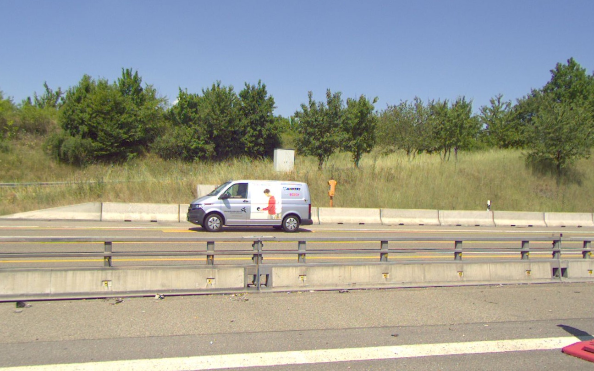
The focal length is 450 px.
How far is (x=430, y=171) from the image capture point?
3247 cm

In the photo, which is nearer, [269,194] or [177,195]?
[269,194]

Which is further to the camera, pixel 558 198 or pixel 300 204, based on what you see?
pixel 558 198

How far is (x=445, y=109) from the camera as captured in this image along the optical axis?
37.5m

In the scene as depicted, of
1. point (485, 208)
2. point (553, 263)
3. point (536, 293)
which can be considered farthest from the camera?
point (485, 208)

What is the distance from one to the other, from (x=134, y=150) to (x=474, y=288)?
36.8 m

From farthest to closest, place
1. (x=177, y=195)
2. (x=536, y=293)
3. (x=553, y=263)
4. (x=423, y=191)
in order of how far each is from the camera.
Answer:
(x=423, y=191) → (x=177, y=195) → (x=553, y=263) → (x=536, y=293)

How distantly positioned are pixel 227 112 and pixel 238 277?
135ft

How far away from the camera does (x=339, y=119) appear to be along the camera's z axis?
31170 millimetres

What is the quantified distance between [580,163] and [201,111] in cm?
3237

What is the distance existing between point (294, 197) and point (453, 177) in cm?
1851

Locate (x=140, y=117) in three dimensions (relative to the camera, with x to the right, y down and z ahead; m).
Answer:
(-14.35, -5.99, 40.12)

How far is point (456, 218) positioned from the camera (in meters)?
25.9

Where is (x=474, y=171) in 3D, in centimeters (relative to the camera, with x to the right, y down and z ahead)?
(1243, -90, 3372)

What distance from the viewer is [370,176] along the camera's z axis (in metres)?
30.4

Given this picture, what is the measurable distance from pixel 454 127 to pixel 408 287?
3120cm

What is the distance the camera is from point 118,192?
77.3ft

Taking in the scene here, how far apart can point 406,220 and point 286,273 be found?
18685 mm

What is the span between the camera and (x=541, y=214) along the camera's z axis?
2804 centimetres

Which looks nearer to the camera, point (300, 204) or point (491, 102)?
point (300, 204)

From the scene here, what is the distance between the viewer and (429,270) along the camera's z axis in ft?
26.6

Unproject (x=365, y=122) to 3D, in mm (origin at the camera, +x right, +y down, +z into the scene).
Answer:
(4645, -4136, 32004)

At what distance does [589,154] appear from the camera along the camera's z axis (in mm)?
41240
